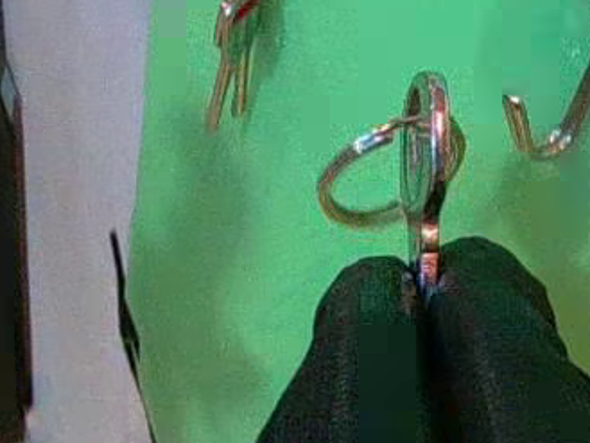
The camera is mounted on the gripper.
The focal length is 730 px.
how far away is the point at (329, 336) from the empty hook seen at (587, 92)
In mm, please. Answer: ~57 mm
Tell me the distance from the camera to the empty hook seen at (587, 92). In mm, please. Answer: ~104 mm
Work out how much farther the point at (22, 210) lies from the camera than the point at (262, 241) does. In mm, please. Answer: ~514 mm
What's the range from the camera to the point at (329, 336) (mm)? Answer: ~78 mm
